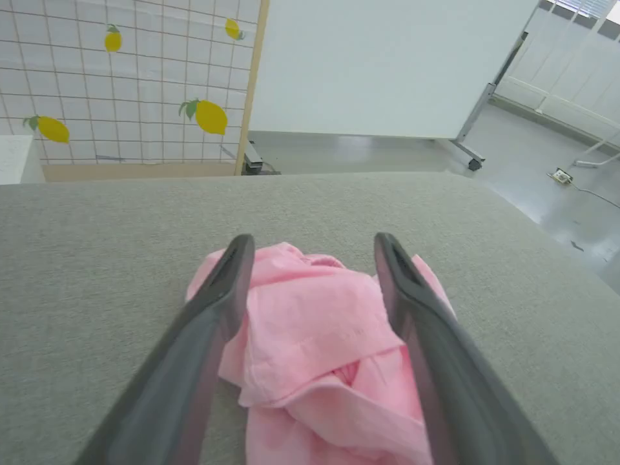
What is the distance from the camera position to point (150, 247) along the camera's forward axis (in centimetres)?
24.4

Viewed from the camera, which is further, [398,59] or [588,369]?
[398,59]

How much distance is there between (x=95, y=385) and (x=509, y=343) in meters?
0.32

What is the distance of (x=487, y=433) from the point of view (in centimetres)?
5.2

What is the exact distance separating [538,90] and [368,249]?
12.083 feet

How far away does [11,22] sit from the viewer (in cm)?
48.5

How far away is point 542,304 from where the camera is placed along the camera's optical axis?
0.34 m

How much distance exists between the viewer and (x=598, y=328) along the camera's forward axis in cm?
34.8

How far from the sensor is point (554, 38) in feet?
9.07

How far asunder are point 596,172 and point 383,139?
1.89 meters

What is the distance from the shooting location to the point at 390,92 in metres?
1.18

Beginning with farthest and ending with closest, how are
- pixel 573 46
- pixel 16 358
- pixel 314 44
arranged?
pixel 573 46
pixel 314 44
pixel 16 358

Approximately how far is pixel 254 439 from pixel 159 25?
722mm

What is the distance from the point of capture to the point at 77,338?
0.18 metres

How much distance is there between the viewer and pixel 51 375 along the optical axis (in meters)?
0.16

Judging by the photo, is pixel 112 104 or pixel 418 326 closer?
pixel 418 326

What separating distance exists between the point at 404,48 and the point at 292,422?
4.000ft

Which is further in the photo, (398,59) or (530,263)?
(398,59)

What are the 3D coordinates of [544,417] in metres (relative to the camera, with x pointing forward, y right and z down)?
(0.239, 0.177, 0.140)

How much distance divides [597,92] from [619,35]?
1.549ft

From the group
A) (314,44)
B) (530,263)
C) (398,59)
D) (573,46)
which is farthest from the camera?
(573,46)

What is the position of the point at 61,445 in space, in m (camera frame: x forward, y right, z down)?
(0.143, -0.119, 0.102)

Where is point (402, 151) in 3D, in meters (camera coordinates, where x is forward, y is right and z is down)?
(1.492, 0.433, -0.389)
